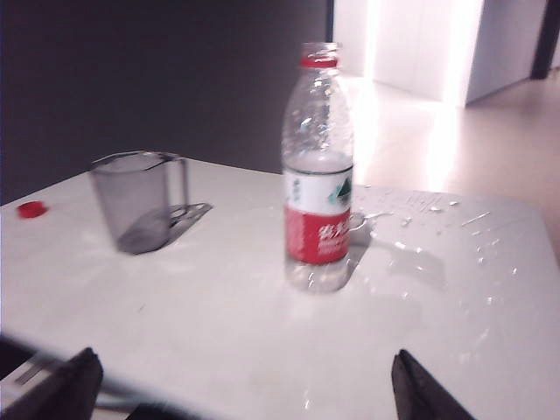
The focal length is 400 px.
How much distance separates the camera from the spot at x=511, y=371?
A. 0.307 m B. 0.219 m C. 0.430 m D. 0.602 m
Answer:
A.
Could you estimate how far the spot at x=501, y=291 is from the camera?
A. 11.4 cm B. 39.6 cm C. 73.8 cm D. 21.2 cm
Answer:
B.
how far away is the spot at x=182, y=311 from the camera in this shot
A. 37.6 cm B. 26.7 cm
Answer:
A.
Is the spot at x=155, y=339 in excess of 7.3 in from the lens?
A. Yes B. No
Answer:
A.
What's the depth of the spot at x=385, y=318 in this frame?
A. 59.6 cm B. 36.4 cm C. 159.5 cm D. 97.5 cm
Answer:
B.
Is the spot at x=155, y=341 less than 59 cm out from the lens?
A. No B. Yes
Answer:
B.
